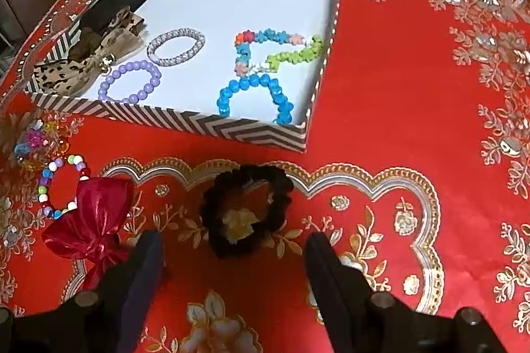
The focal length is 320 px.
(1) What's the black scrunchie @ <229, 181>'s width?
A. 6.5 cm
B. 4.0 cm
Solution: A
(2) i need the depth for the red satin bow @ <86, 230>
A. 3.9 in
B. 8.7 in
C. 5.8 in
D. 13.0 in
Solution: B
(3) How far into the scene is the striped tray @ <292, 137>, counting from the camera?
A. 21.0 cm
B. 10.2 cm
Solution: A
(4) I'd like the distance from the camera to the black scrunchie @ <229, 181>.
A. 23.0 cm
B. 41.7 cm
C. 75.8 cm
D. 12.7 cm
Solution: A
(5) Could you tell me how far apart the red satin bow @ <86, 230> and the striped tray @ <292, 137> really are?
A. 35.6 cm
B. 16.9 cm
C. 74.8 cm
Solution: B
